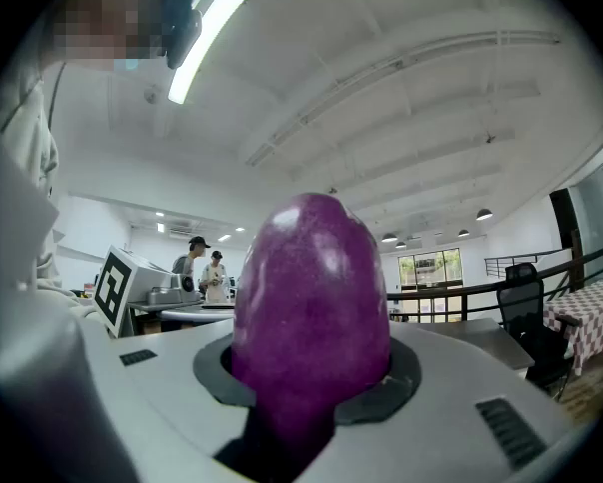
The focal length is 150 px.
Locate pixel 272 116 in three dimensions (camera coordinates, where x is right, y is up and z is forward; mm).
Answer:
(-453, 1826, 1809)

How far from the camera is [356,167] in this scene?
343.6 centimetres

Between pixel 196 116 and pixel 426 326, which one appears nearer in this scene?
pixel 426 326

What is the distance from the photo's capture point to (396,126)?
1951 millimetres

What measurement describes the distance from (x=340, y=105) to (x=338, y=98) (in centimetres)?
40.3

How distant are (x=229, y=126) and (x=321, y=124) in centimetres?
153.4

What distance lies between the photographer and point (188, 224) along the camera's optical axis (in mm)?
5709

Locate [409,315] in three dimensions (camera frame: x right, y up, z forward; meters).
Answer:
(1.154, -0.808, 1.311)

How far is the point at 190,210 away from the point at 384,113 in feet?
11.501

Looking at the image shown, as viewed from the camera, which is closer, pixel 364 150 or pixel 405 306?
pixel 364 150

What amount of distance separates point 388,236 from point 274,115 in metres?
4.520

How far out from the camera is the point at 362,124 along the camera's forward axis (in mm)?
2113

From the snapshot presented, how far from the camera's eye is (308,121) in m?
1.830

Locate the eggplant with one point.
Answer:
(309,307)

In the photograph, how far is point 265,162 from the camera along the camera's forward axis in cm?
297.5

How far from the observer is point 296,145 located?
8.456ft

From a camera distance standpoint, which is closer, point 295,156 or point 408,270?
point 295,156

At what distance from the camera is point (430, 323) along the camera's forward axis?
3.329 feet
